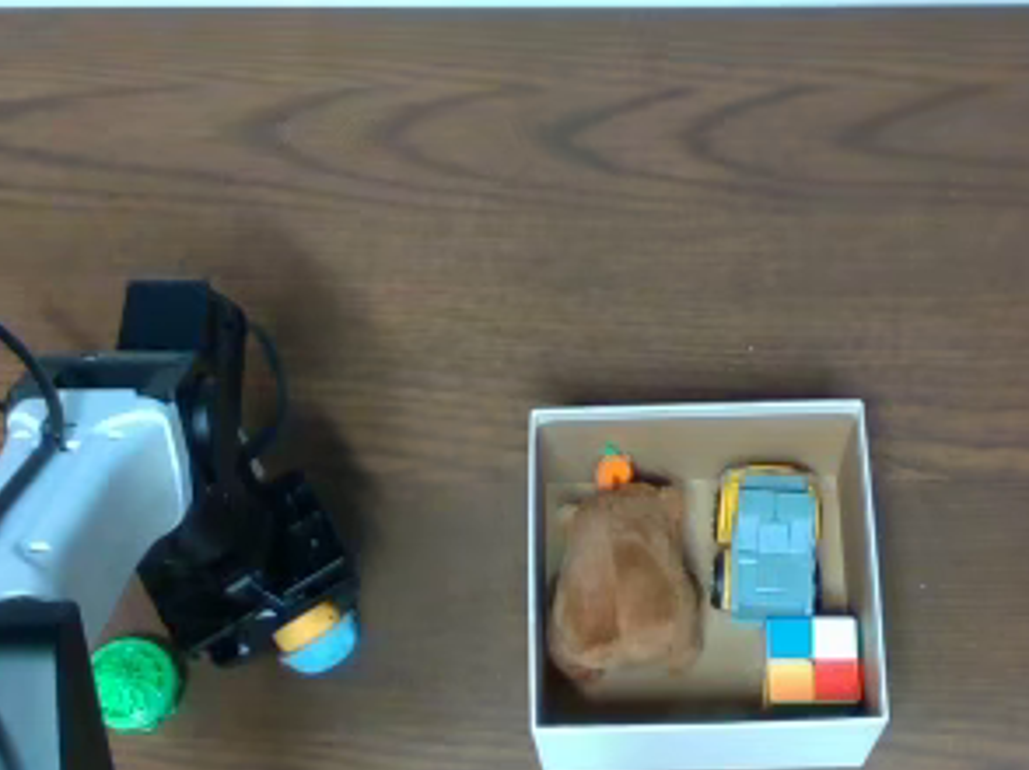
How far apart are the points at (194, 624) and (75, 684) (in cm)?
34.7
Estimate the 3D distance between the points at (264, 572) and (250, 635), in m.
0.04
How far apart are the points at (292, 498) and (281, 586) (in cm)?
4.9
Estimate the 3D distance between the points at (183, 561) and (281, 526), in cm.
7.3
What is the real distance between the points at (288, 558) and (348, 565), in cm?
3.0
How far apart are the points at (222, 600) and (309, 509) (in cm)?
6.7
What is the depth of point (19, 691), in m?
0.47
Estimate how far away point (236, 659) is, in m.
0.85
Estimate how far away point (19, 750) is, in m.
0.47
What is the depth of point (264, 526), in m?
0.79
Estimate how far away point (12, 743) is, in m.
0.47
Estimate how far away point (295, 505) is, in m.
0.84
